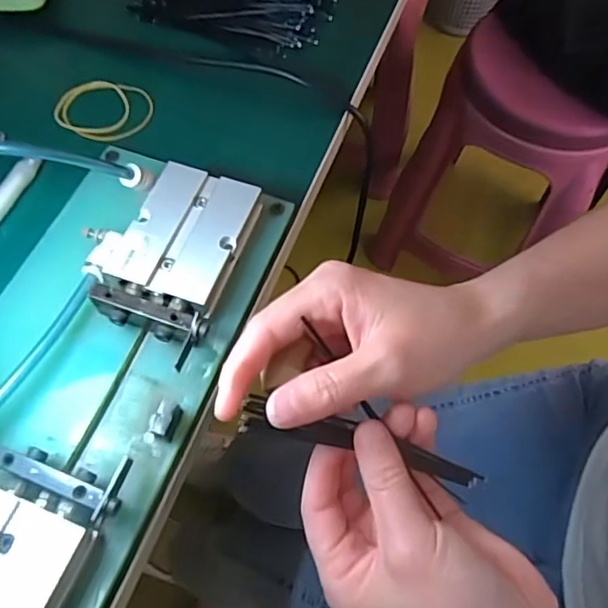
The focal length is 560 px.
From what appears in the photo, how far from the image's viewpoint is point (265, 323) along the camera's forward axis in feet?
0.74

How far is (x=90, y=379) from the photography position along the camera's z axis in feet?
0.88

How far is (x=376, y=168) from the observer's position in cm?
118.0

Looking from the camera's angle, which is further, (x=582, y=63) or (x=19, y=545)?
(x=582, y=63)

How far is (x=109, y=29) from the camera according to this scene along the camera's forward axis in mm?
391

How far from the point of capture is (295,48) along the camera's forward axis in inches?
14.95

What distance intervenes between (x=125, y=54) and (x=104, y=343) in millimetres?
220

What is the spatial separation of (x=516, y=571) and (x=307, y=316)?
0.438 feet

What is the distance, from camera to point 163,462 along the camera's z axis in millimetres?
250

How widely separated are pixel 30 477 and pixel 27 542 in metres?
0.02

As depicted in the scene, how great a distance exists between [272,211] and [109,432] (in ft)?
0.47

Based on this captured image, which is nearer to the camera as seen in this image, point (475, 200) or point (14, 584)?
point (14, 584)

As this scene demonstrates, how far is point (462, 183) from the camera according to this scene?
1.23 m

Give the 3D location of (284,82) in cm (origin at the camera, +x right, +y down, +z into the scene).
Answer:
(-1.2, -14.3, 35.5)

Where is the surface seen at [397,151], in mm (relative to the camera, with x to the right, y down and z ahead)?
(198, -323, 1170)

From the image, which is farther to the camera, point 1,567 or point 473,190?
point 473,190

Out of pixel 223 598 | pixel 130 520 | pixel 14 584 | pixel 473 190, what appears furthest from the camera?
pixel 473 190

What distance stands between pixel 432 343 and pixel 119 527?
0.15 m

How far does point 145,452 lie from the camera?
0.823 ft

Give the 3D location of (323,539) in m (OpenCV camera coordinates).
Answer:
(0.008, 0.100, 0.238)

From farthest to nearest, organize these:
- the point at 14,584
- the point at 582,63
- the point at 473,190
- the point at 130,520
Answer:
the point at 473,190, the point at 582,63, the point at 130,520, the point at 14,584

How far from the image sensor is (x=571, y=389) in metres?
0.48

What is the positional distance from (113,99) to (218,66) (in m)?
0.07
